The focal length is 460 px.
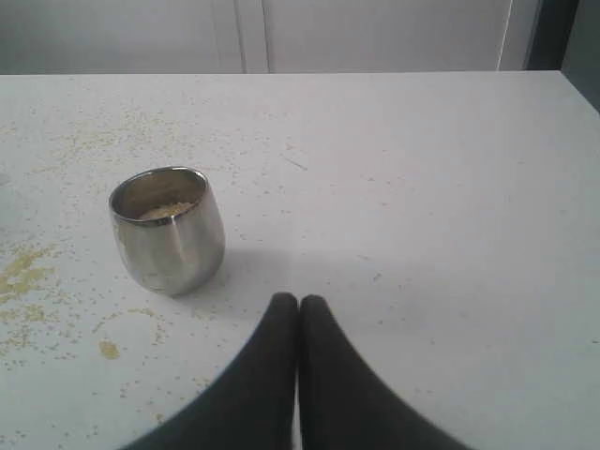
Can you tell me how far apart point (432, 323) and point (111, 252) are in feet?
0.941

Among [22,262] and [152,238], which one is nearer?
[152,238]

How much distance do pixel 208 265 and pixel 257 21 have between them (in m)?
0.640

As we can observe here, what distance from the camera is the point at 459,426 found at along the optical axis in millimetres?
271

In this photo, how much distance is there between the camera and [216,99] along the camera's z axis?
715mm

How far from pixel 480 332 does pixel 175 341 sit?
21.7cm

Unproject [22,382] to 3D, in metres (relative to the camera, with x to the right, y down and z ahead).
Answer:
(-0.190, 0.120, 0.319)

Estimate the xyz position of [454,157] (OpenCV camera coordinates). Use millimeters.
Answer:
(173, -56, 520)

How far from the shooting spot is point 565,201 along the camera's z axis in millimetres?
438

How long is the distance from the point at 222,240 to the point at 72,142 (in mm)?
361

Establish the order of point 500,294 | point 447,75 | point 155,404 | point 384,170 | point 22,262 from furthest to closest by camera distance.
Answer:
point 447,75
point 384,170
point 22,262
point 500,294
point 155,404

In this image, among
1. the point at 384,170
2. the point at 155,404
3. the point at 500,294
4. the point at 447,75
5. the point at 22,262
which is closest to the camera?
the point at 155,404

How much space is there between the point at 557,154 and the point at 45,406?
0.525 m

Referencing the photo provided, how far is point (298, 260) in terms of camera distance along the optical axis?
400 millimetres

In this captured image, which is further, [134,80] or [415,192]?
[134,80]

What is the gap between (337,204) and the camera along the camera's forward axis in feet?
1.519

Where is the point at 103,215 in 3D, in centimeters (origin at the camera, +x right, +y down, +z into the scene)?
(-20.0, 0.7, 47.2)

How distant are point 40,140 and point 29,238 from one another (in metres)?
0.241

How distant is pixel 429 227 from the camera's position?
0.423m

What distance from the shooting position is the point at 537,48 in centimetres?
76.6

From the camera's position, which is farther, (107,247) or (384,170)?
(384,170)

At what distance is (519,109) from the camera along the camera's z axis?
60.7 cm

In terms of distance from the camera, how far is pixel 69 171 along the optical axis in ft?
1.822
